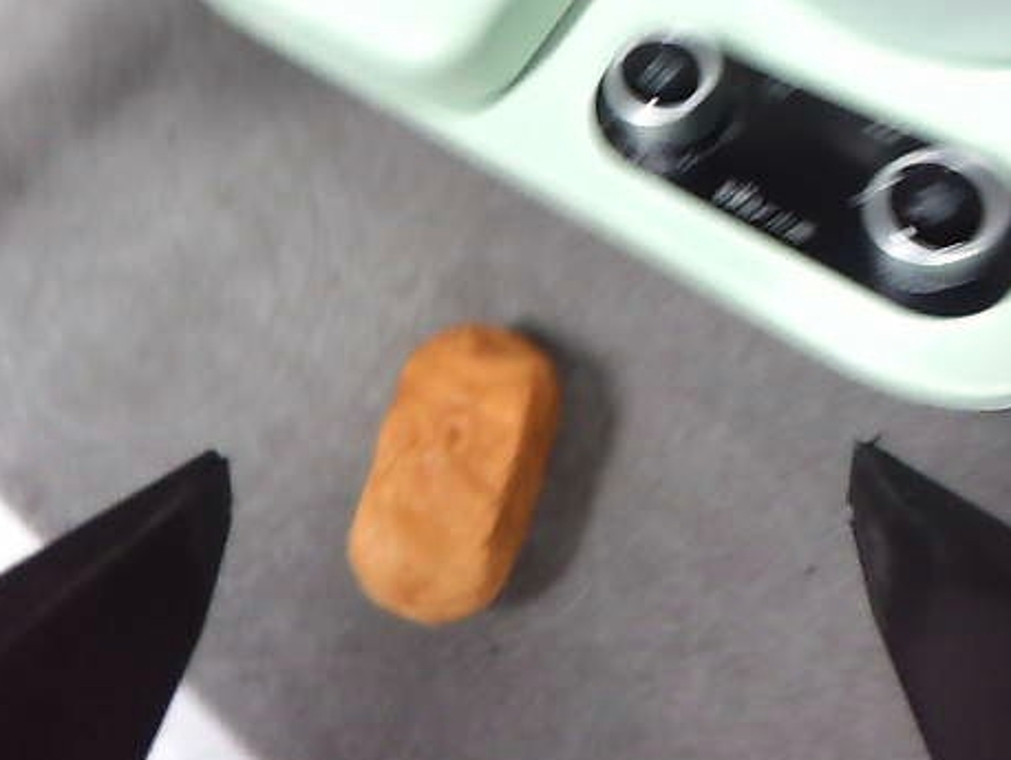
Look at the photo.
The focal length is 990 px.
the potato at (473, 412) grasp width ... 2.0 in
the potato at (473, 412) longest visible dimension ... 3.6 in
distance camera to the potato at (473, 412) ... 11.8 in
